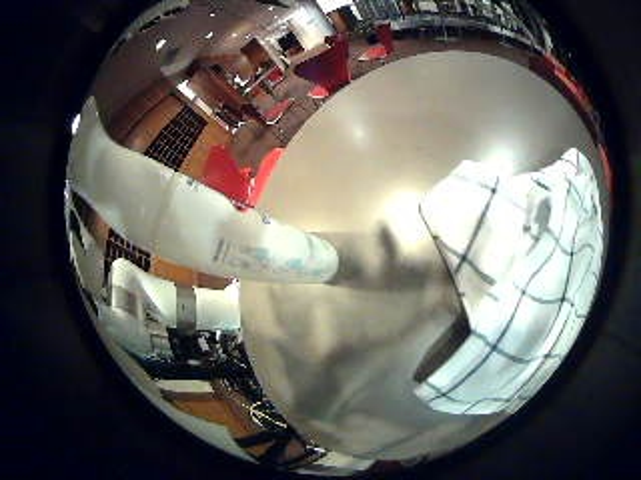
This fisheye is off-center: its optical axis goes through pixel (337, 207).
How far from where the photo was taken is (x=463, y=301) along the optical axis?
0.264 ft

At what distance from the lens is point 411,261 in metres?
0.129

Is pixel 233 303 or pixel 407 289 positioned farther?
pixel 233 303

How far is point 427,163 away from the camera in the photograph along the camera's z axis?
0.165m

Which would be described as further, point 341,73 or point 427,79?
point 341,73

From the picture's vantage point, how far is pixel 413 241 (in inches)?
5.37

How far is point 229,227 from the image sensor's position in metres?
0.072

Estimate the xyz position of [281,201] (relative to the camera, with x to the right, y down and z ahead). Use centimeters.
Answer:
(-10.3, 0.3, 24.8)

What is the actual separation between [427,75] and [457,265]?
0.379 meters

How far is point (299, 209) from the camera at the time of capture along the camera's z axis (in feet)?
0.724

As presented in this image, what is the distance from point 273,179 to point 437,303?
322 mm

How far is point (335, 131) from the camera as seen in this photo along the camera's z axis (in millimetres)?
270

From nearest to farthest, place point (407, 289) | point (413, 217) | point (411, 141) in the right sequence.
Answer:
point (407, 289)
point (413, 217)
point (411, 141)

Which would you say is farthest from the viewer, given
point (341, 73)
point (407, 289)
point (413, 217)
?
point (341, 73)

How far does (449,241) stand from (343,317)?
0.408ft

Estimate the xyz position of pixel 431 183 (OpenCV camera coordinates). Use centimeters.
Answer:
(10.0, -1.8, 15.2)

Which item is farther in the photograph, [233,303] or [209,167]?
[209,167]

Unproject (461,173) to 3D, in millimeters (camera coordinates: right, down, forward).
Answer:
(101, -22, 105)

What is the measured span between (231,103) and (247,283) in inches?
214.14

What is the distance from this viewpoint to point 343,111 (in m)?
0.293

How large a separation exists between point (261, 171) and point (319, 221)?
1.030m

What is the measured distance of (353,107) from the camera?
0.285 metres

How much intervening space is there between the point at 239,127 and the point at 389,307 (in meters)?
5.159
